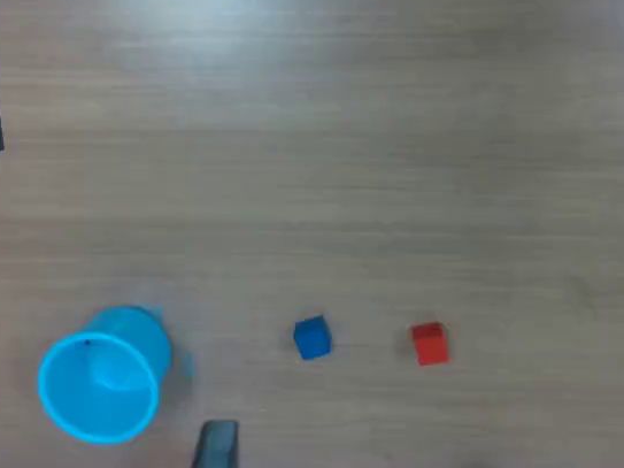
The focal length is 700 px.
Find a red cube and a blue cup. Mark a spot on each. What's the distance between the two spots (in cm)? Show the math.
Red cube: pixel (429, 343), depth ≈ 58.8 cm
Blue cup: pixel (101, 381), depth ≈ 64.3 cm
Offset in the image plane ≈ 29.1 cm
Depth offset = 64.3 − 58.8 = 5.5 cm
Total distance = √(offset in the image plane² + depth offset²) = √(29.1² + 5.5²) = 29.6 cm
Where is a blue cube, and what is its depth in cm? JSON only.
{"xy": [312, 337], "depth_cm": 59.6}
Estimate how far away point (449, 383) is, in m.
0.62
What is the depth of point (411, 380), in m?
0.63
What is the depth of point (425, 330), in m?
0.60
